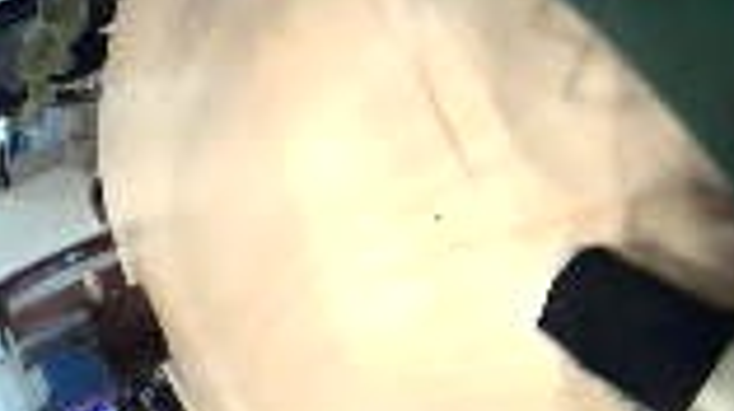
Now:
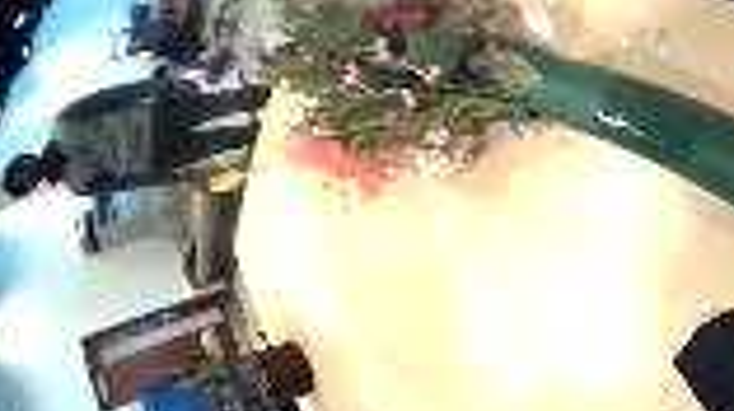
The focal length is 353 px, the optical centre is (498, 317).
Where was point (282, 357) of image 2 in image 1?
[119, 312]
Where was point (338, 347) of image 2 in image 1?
[171, 301]
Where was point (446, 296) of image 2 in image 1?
[313, 170]
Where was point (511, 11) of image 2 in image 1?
out of view
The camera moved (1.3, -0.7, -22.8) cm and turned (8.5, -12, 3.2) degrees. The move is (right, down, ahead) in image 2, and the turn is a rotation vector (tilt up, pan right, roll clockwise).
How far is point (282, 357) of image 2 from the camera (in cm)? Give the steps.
Match in image 1: (119, 312)
Lens distortion: too large to triangulate
Depth by eye ≈ 61.8 cm
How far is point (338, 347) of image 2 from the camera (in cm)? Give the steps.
Match in image 1: (171, 301)
Lens distortion: too large to triangulate
Depth by eye ≈ 53.2 cm
